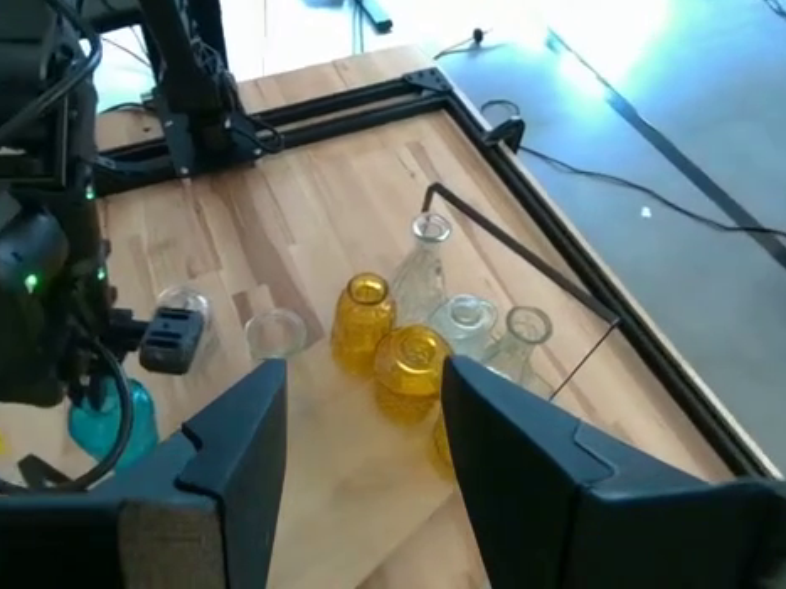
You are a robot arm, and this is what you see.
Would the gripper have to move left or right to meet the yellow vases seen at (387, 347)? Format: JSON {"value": "right"}
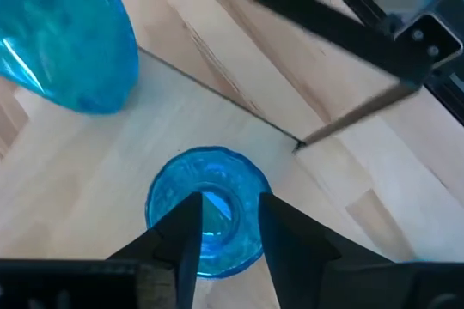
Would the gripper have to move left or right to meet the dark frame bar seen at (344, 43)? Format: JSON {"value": "right"}
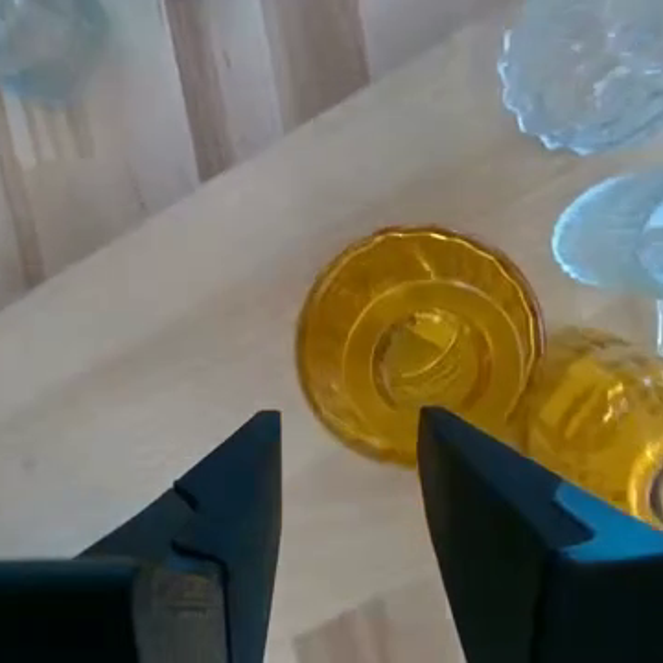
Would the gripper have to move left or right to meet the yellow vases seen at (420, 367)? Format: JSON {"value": "right"}
